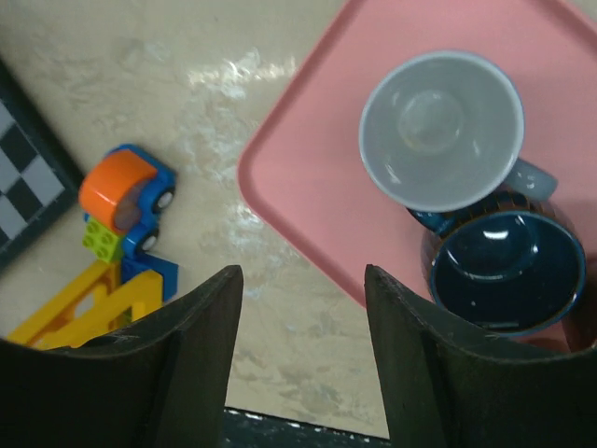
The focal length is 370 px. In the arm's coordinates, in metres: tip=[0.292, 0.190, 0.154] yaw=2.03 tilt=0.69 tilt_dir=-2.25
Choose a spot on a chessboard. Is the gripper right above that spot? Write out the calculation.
Chessboard: pixel (40, 177)
Spot straight below the gripper: (364, 210)
Gap right in the picture ~ -0.293 m
Gap up in the picture ~ 0.017 m
Picture right, in the arm's axes = (cos(yaw), sin(yaw)) = (cos(2.03), sin(2.03)) = (-0.443, 0.896)
Picture up, in the arm's axes = (-sin(yaw), cos(yaw)) = (-0.896, -0.443)
Move = gap right * picture right + gap up * picture up = -0.293 * (-0.443, 0.896) + 0.017 * (-0.896, -0.443) = (0.115, -0.270) m
Target = tip + move = (0.292, 0.190) + (0.115, -0.270) = (0.407, -0.080) m
Length of the move = sqrt(0.115**2 + (-0.270)**2) = 0.293 m
Lined up (within 0.02 m)? 0.293 >= 0.02, so no
